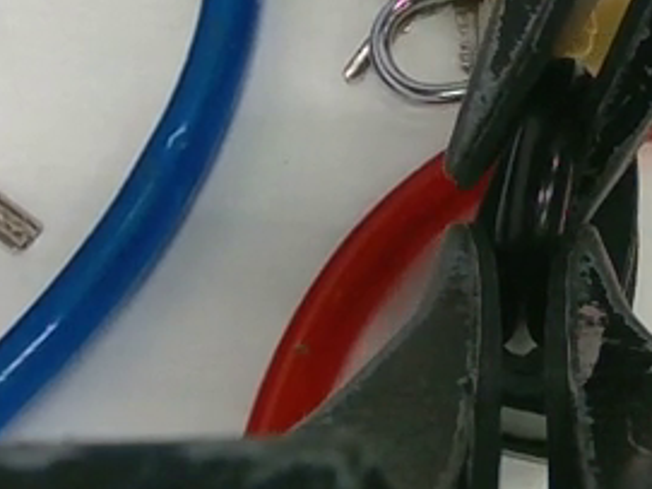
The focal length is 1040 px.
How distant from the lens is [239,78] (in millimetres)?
231

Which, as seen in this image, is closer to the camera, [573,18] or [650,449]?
[650,449]

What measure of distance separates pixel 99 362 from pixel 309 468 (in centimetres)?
19.0

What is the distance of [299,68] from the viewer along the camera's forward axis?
23.3 cm

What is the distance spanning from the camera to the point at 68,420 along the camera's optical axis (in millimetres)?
220

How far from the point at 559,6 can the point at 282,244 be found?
116 mm

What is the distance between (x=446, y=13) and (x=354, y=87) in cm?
2.7

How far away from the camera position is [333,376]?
0.684 ft

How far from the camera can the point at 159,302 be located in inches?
8.80

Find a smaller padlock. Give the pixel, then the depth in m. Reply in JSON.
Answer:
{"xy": [427, 30], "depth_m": 0.229}

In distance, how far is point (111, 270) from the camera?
215 mm

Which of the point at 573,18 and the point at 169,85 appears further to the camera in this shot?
the point at 169,85

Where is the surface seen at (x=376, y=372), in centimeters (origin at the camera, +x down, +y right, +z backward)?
(1.1, 0.5, -9.6)

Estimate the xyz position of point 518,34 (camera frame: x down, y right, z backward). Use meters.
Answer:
(-0.024, 0.022, -0.119)

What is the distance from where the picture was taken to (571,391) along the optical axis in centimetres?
8.8

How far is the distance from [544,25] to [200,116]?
0.118 meters

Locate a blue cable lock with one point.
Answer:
(212, 18)

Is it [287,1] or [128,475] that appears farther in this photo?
[287,1]

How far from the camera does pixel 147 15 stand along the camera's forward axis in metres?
0.246
